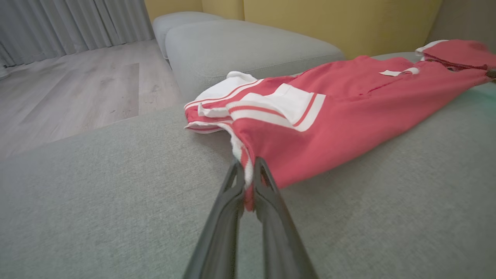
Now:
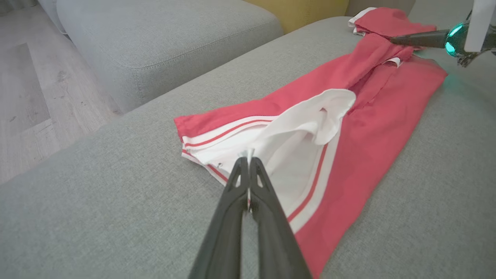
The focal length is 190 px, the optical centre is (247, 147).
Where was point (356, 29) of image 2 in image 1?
[424, 58]
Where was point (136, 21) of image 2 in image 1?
[219, 46]
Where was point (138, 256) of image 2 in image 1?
[160, 183]
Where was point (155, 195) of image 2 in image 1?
[189, 147]
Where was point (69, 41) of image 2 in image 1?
[168, 65]
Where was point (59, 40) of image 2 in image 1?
[161, 64]
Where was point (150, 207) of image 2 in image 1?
[183, 153]
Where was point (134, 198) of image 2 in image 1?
[173, 146]
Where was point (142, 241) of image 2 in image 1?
[167, 174]
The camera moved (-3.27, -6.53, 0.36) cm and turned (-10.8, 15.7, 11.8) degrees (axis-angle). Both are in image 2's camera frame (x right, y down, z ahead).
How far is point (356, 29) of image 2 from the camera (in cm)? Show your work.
Same point in image 1: (424, 58)
Lens distortion: too large to triangulate
Depth by eye: about 42.0 cm
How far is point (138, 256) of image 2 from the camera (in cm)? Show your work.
Same point in image 1: (160, 183)
Lens distortion: small
With the camera's turn undone = (160, 183) rotated by (10.8, -15.7, -11.8) degrees = (98, 175)
Parallax in y = 175 - 256 = -81 px
Pixels from centre = 175 - 147 = 28 px
Depth = (focal length * move down - pixels from centre * move ahead) / parallax = (190 * (-6.53) - 28 * 0.36) / (-81) = (-1240.7 - 10.08) / (-81) = -1250.78 / (-81) = 15.4 cm
